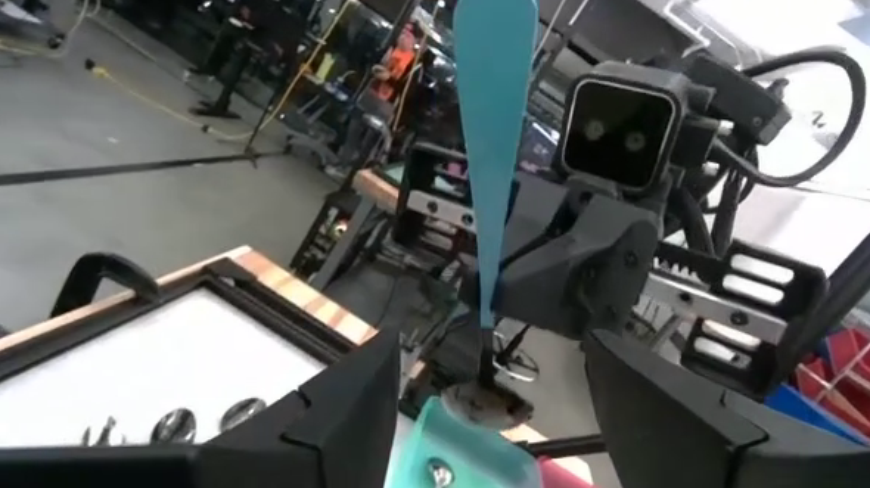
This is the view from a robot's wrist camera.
Prompt: How far ahead of the fingertips is the teal spoon handle at [493, 146], measured along the gripper's pointing direction (centimeters)? Just the number.
Response: 2.4

Prompt: up or down in the picture so the gripper points at the teal spoon handle at [493, 146]
Response: up

